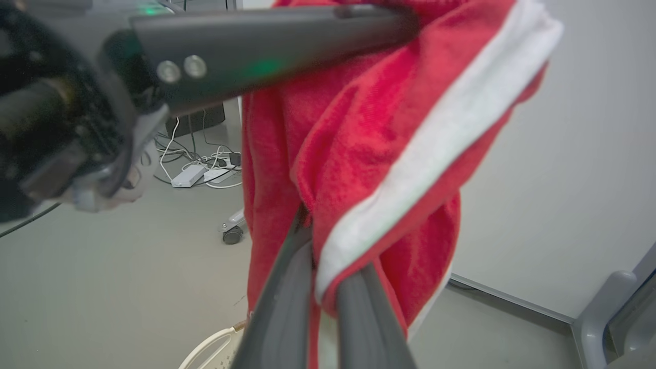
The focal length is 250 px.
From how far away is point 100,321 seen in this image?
0.579 meters

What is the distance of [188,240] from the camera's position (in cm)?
83.5

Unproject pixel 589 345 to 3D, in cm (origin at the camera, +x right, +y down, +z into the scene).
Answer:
(55.5, 34.5, 48.5)

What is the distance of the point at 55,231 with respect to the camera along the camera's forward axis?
849 mm

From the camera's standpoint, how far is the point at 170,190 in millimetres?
1107

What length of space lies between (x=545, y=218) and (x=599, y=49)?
307 mm

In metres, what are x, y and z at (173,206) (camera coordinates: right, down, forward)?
(-0.618, 0.097, 1.009)

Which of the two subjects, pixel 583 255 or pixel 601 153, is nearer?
pixel 601 153

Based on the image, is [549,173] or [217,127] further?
[217,127]

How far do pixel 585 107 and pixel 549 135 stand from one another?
65 mm

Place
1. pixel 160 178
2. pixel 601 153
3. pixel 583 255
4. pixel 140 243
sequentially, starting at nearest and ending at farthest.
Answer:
pixel 601 153
pixel 583 255
pixel 140 243
pixel 160 178

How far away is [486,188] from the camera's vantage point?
0.525 metres

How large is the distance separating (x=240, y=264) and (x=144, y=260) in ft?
0.986

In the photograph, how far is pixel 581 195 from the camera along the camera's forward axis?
1.452 ft

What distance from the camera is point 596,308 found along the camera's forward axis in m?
0.496

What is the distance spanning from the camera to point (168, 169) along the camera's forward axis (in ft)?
4.103

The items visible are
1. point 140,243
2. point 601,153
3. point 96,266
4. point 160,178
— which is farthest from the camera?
point 160,178

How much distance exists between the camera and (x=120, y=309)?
1.996ft

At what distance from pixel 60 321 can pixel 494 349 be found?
40.83 inches

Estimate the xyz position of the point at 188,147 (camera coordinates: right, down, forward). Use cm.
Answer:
(-82.0, -21.0, 148.6)

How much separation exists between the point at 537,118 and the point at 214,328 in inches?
31.41

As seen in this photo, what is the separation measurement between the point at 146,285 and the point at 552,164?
99.0 centimetres

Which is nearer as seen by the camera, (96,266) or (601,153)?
(601,153)
